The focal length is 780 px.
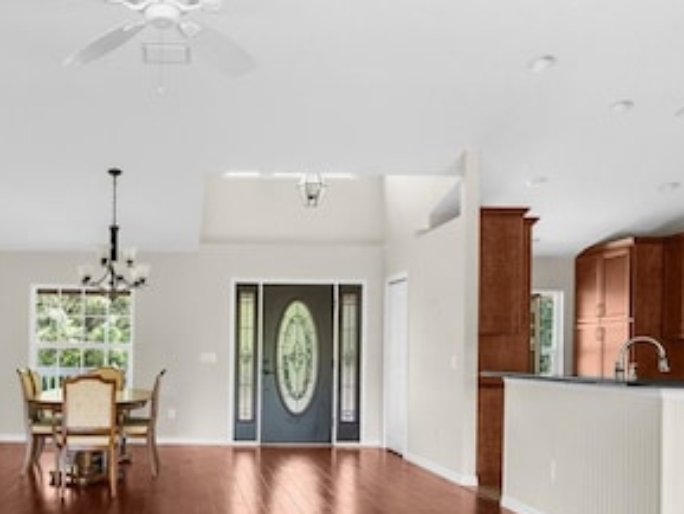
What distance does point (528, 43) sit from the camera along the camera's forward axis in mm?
5653

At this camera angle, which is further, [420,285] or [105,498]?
[420,285]

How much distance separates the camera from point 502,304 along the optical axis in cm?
712

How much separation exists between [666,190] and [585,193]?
2.33 feet

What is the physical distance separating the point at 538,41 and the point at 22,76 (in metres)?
3.48

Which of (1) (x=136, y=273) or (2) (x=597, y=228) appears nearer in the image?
(1) (x=136, y=273)

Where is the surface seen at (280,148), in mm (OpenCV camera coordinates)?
(-555, -919, 6881)

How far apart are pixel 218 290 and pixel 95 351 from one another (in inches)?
67.4

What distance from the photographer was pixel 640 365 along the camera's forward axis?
911cm

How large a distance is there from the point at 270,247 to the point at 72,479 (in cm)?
430

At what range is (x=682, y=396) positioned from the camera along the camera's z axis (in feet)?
13.9

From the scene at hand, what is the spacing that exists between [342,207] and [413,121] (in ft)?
11.3

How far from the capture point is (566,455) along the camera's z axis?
204 inches

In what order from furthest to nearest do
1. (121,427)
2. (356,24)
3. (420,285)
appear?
1. (420,285)
2. (121,427)
3. (356,24)

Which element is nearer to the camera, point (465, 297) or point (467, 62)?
point (467, 62)

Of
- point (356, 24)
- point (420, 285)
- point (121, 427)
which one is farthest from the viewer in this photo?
point (420, 285)

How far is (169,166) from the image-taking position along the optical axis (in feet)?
23.6

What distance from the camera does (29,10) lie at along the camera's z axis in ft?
15.1

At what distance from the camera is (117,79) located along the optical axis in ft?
18.5

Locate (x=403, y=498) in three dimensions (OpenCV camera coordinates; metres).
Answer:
(0.47, 1.91, 6.24)

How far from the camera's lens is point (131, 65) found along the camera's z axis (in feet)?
18.0

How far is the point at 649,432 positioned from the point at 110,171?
4.99 m

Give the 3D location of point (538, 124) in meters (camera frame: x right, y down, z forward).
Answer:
(1.47, -1.00, 6.74)
